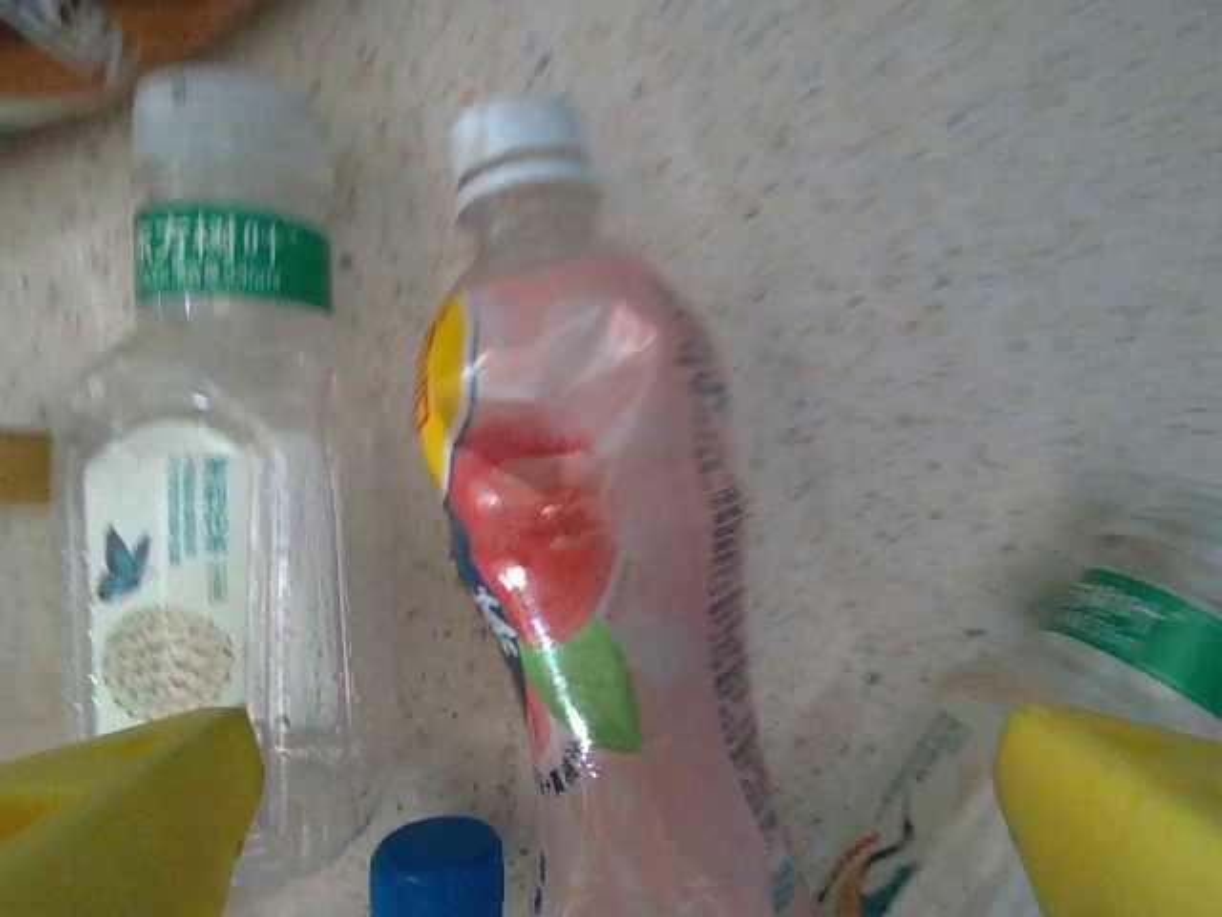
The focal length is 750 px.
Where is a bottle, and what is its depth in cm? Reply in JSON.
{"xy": [569, 392], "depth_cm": 13.6}
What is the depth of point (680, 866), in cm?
13.8
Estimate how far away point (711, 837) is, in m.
0.140
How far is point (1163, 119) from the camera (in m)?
0.209
